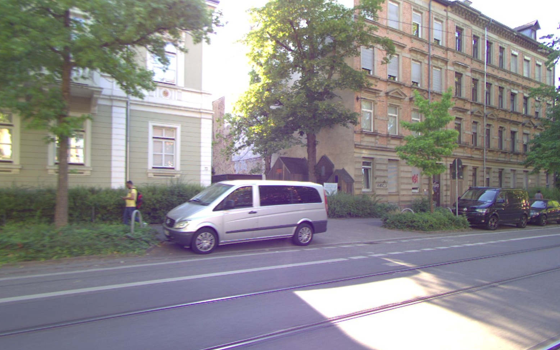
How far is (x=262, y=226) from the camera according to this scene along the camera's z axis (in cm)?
1008

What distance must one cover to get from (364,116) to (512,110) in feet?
60.4

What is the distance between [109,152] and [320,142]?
45.4 ft

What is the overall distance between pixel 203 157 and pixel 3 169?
7.44 meters

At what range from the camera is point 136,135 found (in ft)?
48.4

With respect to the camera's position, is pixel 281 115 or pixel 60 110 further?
pixel 281 115

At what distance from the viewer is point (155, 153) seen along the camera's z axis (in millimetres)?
15538

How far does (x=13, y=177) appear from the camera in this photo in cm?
1215

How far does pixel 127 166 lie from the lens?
47.8ft

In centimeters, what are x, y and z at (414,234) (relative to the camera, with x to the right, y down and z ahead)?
(503, 215, 1328)

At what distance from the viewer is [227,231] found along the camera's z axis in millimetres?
9482

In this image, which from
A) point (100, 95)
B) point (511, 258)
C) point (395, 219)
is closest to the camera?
point (511, 258)

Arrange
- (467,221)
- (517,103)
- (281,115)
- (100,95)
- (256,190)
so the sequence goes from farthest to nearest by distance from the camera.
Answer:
1. (517,103)
2. (281,115)
3. (467,221)
4. (100,95)
5. (256,190)

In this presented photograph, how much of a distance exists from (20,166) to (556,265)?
15.9 metres

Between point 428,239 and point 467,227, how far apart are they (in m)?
6.01

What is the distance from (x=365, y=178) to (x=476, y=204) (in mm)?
9582

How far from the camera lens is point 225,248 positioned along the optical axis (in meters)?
9.42

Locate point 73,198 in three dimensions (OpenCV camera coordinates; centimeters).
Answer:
(-716, 79, 1202)

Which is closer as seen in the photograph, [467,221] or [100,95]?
[100,95]

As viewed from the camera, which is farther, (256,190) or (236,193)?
(236,193)

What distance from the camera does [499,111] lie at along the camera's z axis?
103ft

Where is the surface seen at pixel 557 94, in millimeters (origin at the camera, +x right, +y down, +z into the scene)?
(19349, -5369, 25415)

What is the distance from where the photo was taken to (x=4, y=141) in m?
12.4
